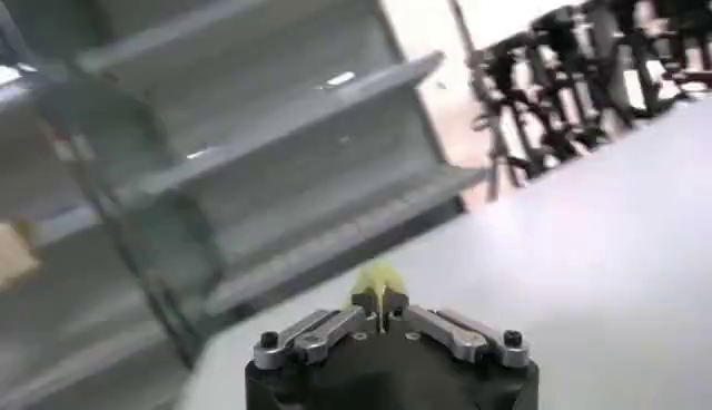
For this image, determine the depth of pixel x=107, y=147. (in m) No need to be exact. That's 0.91 metres.
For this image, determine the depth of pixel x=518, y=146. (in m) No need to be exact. Looks like 1.41 metres.
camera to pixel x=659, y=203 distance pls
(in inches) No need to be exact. Around 16 inches.
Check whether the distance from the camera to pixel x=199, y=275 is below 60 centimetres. no
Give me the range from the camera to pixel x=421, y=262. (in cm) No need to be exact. Roughly 53 centimetres.
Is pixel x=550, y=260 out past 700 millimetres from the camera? no
